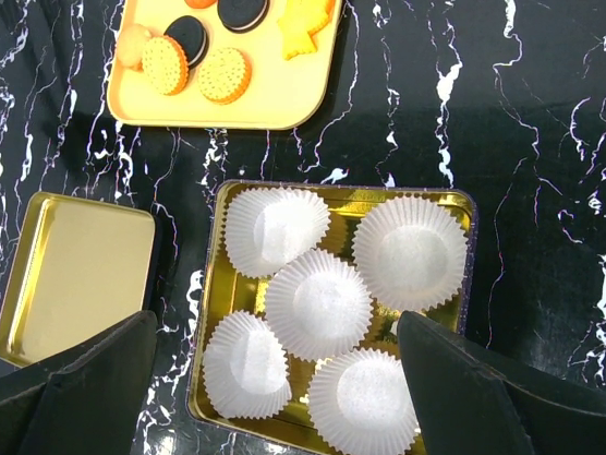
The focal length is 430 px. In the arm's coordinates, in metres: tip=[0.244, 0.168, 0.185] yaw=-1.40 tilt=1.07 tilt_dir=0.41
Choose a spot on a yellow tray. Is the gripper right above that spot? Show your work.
Yellow tray: at (287, 90)
Going straight down, the gripper lands at: (363, 325)
Offset right in the image ≈ -0.061 m
Offset up in the image ≈ 0.189 m
Image right, in the arm's axes = (cos(yaw), sin(yaw)) = (cos(-1.40), sin(-1.40)) = (0.170, -0.985)
Image up, in the arm's axes = (-sin(yaw), cos(yaw)) = (0.985, 0.170)
Move = offset right × image right + offset up × image up = -0.061 × (0.170, -0.985) + 0.189 × (0.985, 0.170) = (0.176, 0.092) m
Goal = tip + move = (0.244, 0.168) + (0.176, 0.092) = (0.420, 0.260) m
Length of the move = √(0.176² + 0.092²) = 0.199 m
Lined up (within 0.02 m)? 0.199 ≥ 0.02, so no
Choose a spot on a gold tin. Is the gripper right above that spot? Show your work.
Gold tin: at (77, 278)
Going straight down, the gripper lands at: (363, 325)
Offset right in the image ≈ -0.287 m
Offset up in the image ≈ 0.047 m
Image right, in the arm's axes = (cos(yaw), sin(yaw)) = (cos(-1.40), sin(-1.40)) = (0.170, -0.985)
Image up, in the arm's axes = (-sin(yaw), cos(yaw)) = (0.985, 0.170)
Move = offset right × image right + offset up × image up = -0.287 × (0.170, -0.985) + 0.047 × (0.985, 0.170) = (-0.002, 0.291) m
Goal = tip + move = (0.244, 0.168) + (-0.002, 0.291) = (0.242, 0.459) m
Length of the move = √((-0.002)² + 0.291²) = 0.291 m
Lined up (within 0.02 m)? 0.291 ≥ 0.02, so no
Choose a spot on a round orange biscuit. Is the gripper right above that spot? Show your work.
Round orange biscuit: at (165, 66)
Going straight down, the gripper lands at: (363, 325)
Offset right in the image ≈ -0.167 m
Offset up in the image ≈ 0.226 m
Image right, in the arm's axes = (cos(yaw), sin(yaw)) = (cos(-1.40), sin(-1.40)) = (0.170, -0.985)
Image up, in the arm's axes = (-sin(yaw), cos(yaw)) = (0.985, 0.170)
Move = offset right × image right + offset up × image up = -0.167 × (0.170, -0.985) + 0.226 × (0.985, 0.170) = (0.194, 0.203) m
Goal = tip + move = (0.244, 0.168) + (0.194, 0.203) = (0.438, 0.371) m
Length of the move = √(0.194² + 0.203²) = 0.281 m
Lined up (within 0.02 m)? 0.281 ≥ 0.02, so no
